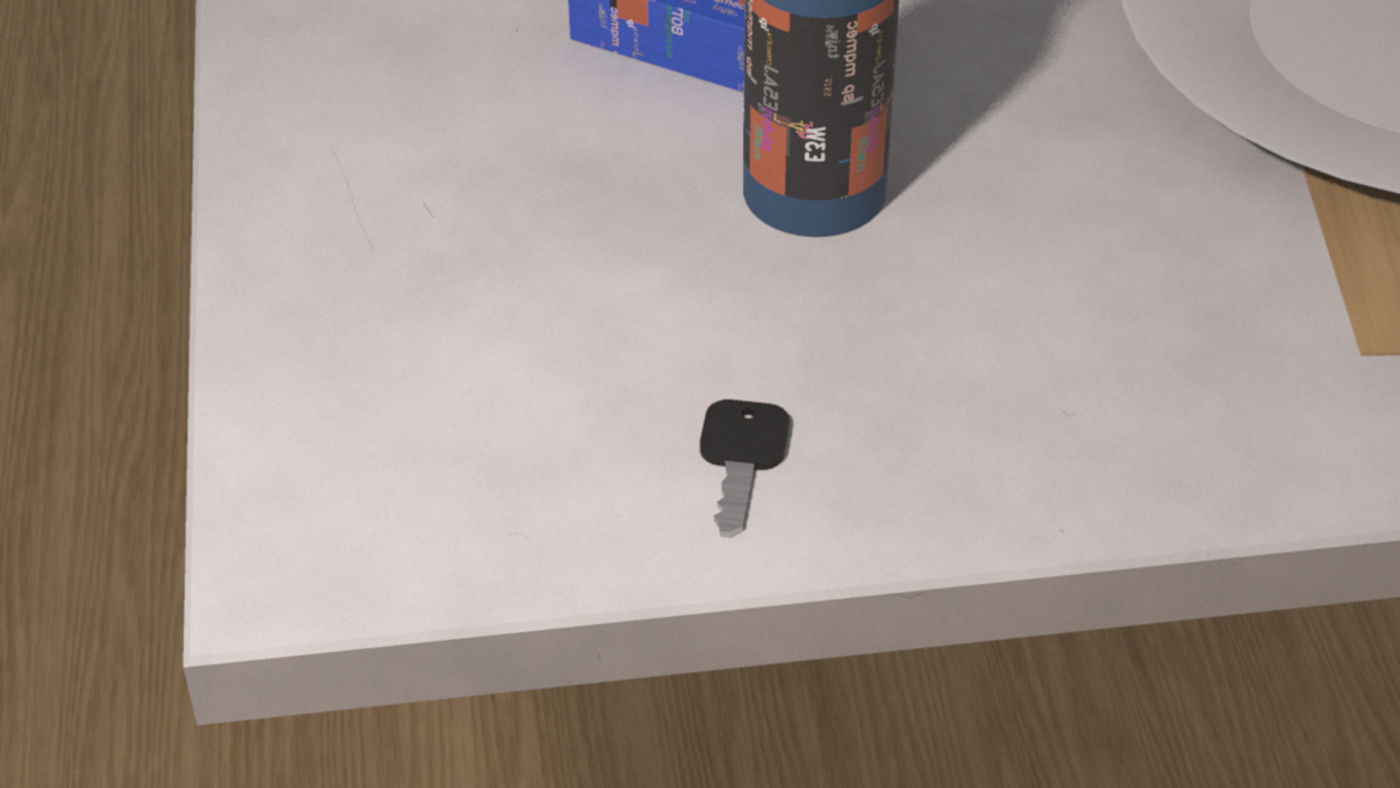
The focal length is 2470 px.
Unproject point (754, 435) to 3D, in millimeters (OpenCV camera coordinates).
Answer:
(16, 12, 703)

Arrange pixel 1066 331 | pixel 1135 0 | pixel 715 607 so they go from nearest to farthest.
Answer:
pixel 715 607
pixel 1066 331
pixel 1135 0

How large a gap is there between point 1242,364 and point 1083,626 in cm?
9.9

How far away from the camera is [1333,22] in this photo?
839mm

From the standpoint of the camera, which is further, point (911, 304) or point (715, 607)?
point (911, 304)

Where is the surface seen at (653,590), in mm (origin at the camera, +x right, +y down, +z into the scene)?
(-13, 53, 665)

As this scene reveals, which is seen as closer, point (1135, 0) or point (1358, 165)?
point (1358, 165)

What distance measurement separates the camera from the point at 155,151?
2134 millimetres

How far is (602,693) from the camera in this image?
1708mm

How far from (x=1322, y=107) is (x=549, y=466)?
0.291 metres

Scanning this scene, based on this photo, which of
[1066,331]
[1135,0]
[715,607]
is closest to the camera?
[715,607]

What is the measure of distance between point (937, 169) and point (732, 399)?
5.00 inches

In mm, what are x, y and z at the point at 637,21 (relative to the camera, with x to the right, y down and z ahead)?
(-21, -124, 822)

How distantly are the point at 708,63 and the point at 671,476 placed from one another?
7.15 inches

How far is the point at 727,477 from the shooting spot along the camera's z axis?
0.692 meters

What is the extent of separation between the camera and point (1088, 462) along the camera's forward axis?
0.699 m

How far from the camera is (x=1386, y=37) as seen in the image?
83.3cm

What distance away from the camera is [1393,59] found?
0.824 m

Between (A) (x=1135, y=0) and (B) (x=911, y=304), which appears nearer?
(B) (x=911, y=304)

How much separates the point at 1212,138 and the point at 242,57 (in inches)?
12.79

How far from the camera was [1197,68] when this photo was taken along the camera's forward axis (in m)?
0.805

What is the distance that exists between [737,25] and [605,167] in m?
0.064

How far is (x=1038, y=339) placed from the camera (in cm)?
73.5
